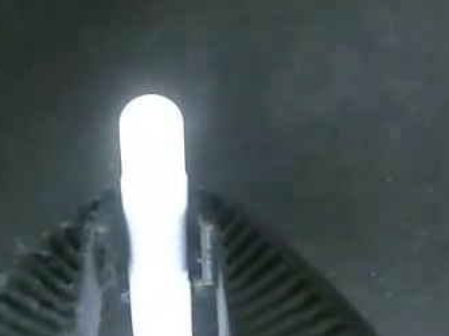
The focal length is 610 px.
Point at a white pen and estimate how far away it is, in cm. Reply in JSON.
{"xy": [151, 153], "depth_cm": 12.2}
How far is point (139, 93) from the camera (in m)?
0.134
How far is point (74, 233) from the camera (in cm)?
11.6
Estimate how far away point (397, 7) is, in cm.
12.5
